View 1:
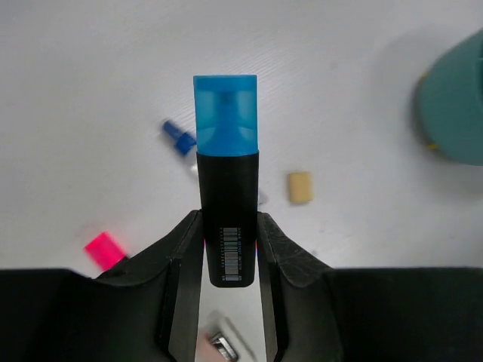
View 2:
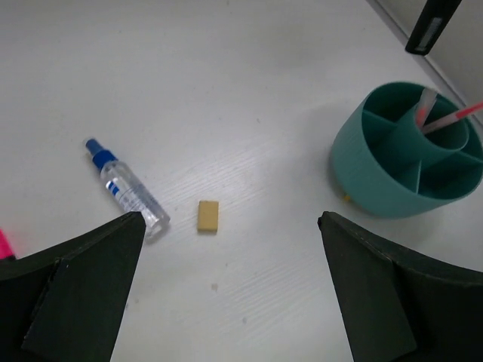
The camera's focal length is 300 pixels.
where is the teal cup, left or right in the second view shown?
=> right
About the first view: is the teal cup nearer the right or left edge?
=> right
